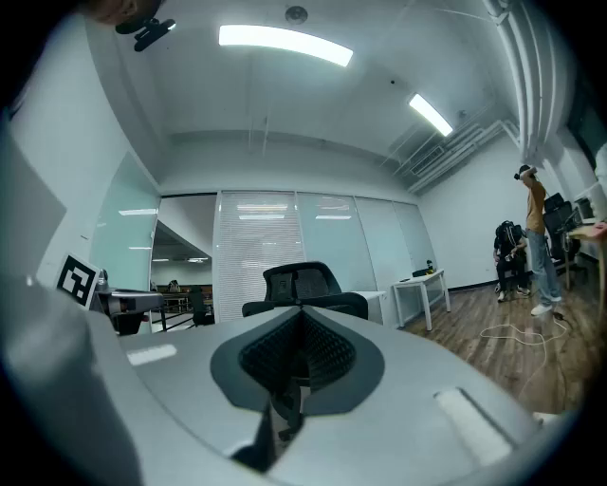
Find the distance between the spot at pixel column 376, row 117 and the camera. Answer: 1.81 meters
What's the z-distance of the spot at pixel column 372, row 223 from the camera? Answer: 2.34 meters
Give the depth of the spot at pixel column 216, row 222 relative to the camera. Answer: 1.61 meters
